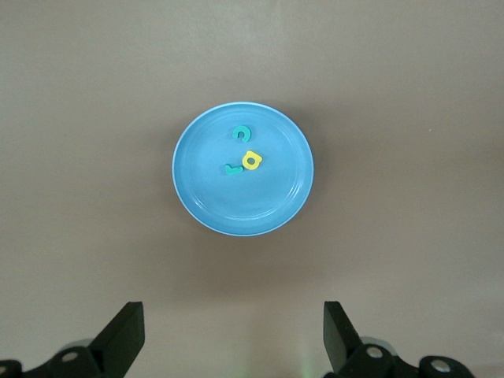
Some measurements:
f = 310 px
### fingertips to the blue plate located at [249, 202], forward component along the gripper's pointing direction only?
About 30.0 centimeters.

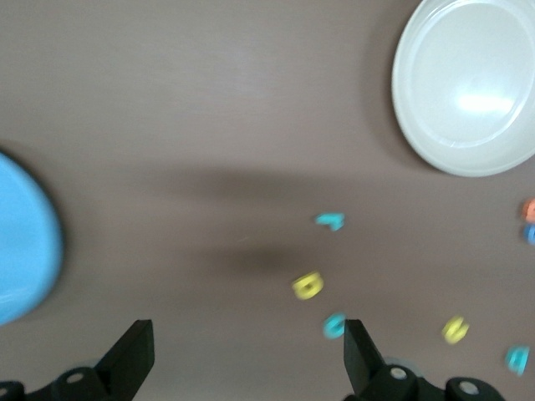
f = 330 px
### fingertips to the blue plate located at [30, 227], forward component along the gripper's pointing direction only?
About 15.5 centimeters.

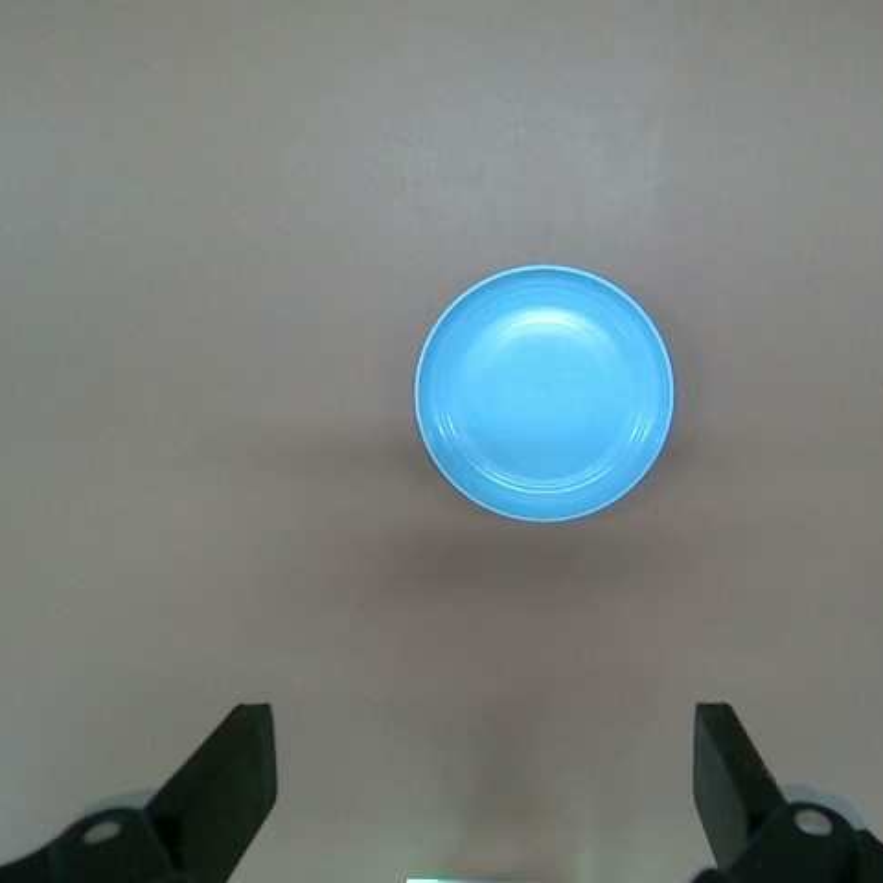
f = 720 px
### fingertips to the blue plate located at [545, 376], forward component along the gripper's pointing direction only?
About 40.3 centimeters.

